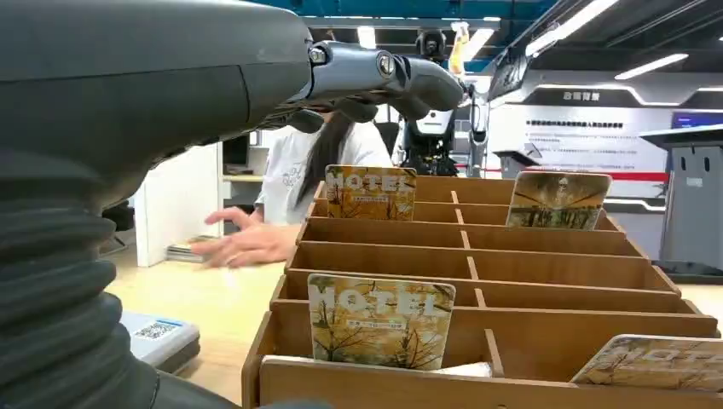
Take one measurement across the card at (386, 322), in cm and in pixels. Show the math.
Real size ≈ 5.4 cm
Endpoints: (309, 316), (449, 328)
Apparent size = sqrt((449 - 309)^2 + (328 - 316)^2) = 141 px
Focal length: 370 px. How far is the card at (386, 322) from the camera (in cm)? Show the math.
Depth = focal length * real size / apparent size = 370 * 5.4 / 141 = 14.2 cm
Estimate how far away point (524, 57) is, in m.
3.80
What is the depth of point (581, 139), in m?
5.00
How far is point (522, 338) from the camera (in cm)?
15.7
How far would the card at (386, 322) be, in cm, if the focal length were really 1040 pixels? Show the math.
Depth = focal length * real size / apparent size = 1040 * 5.4 / 141 = 39.8 cm
